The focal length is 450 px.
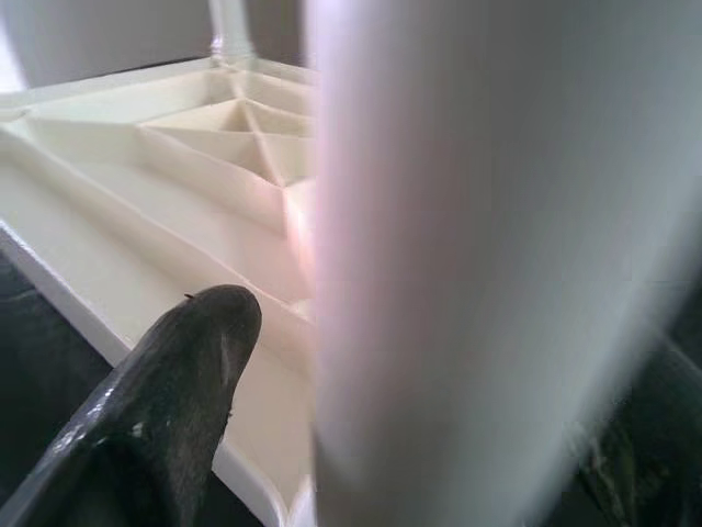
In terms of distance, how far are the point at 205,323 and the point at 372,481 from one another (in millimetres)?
37

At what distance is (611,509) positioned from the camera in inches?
2.65

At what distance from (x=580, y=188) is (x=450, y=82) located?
0.076 feet

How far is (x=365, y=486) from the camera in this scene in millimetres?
69

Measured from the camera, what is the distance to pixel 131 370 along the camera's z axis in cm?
6.2

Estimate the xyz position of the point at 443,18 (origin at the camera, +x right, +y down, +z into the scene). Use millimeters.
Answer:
(13, -32, 59)

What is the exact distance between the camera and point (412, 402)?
0.061 m

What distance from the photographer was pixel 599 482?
7.1cm

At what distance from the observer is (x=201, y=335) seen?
0.239 feet

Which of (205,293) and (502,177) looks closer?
(502,177)

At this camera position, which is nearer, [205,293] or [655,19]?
[655,19]

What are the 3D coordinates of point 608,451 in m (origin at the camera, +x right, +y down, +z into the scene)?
(0.039, 0.029, 0.067)

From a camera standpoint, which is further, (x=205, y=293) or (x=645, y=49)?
(x=205, y=293)

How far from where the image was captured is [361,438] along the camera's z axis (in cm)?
6.7

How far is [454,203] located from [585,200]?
0.018 m

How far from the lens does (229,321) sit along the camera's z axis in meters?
0.081

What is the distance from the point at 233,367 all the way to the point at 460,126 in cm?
5.5

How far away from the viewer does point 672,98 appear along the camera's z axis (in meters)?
0.060

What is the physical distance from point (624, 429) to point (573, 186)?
1.44 inches

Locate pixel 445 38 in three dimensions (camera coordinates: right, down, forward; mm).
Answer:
(13, -30, 60)
